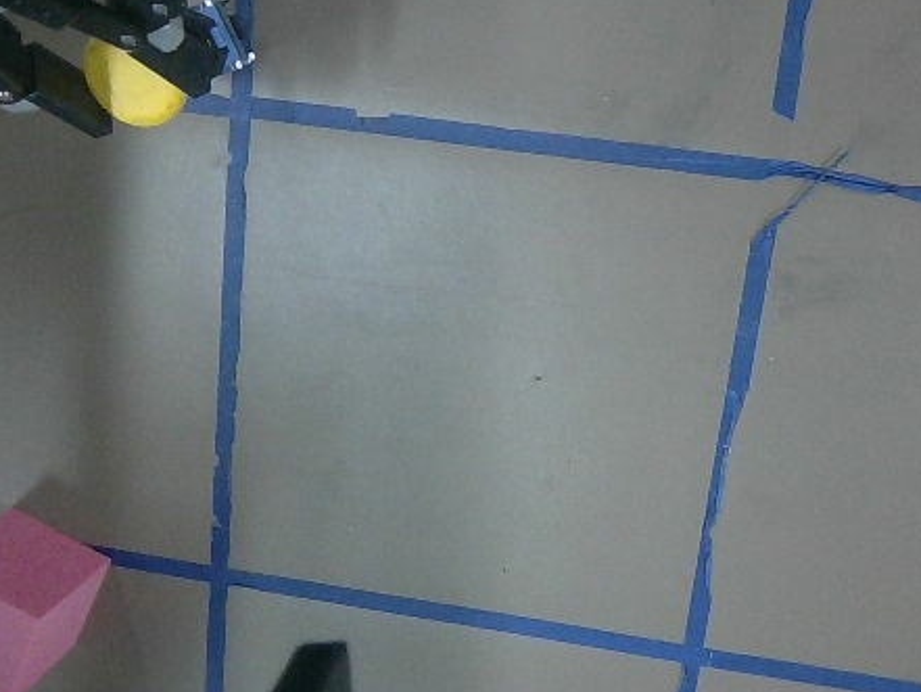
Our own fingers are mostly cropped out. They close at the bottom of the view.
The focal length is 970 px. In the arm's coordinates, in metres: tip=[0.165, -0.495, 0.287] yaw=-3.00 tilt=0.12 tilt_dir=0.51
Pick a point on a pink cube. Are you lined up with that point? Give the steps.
Pink cube: at (5, 598)
Spot straight below the gripper: (667, 343)
Error right in the picture ≈ -0.302 m
Error up in the picture ≈ -0.109 m
Picture right, in the arm's axes = (cos(yaw), sin(yaw)) = (cos(-3.00), sin(-3.00)) = (-0.990, -0.141)
Picture up, in the arm's axes = (-sin(yaw), cos(yaw)) = (0.141, -0.990)
Move = error right × picture right + error up × picture up = -0.302 × (-0.990, -0.141) + (-0.109) × (0.141, -0.990) = (0.284, 0.150) m
New position = tip + move = (0.165, -0.495) + (0.284, 0.150) = (0.449, -0.345) m
Distance to move = √(0.284² + 0.150²) = 0.321 m
Lined up (within 0.02 m)? 0.321 ≥ 0.02, so no
